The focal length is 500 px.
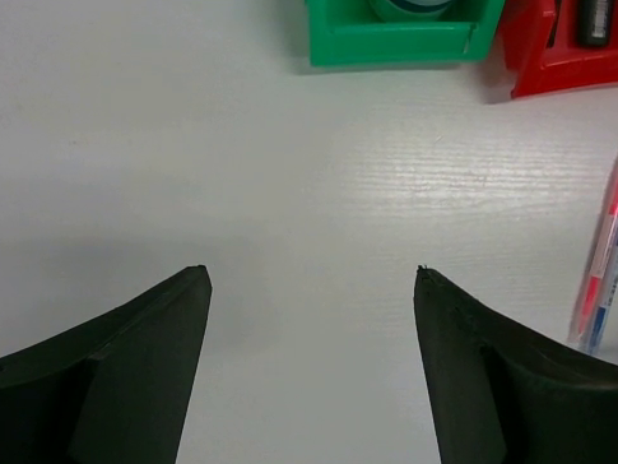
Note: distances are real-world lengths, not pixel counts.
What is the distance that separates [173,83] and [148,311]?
0.282 meters

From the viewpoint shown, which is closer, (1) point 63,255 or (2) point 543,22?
(2) point 543,22

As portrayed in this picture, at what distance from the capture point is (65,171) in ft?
1.167

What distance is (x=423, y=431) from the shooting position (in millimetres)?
381

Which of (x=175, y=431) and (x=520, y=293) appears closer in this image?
(x=175, y=431)

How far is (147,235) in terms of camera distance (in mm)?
360

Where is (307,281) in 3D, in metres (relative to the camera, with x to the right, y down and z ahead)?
(-0.001, 0.036, 0.367)

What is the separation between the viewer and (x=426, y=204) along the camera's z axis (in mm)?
365

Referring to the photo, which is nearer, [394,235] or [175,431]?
[175,431]

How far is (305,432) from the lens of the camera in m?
0.376

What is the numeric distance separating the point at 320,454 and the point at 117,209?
0.233 meters

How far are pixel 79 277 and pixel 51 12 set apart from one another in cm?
18.7

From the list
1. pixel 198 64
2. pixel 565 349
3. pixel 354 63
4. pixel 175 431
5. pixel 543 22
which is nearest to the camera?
pixel 565 349

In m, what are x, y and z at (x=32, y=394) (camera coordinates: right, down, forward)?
(-0.035, 0.021, 0.065)

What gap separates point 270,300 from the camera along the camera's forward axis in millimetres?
367

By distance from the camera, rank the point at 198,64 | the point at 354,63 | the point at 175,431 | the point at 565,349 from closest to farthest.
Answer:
the point at 565,349 < the point at 175,431 < the point at 354,63 < the point at 198,64

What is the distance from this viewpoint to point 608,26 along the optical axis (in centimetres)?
34.7

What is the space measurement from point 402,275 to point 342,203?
0.070 m

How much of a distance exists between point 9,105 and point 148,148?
10.0cm

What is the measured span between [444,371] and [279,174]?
0.871 feet

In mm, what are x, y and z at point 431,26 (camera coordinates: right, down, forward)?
(78, -131, 310)

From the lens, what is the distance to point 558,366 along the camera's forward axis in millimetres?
74

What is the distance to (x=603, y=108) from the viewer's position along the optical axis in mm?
365
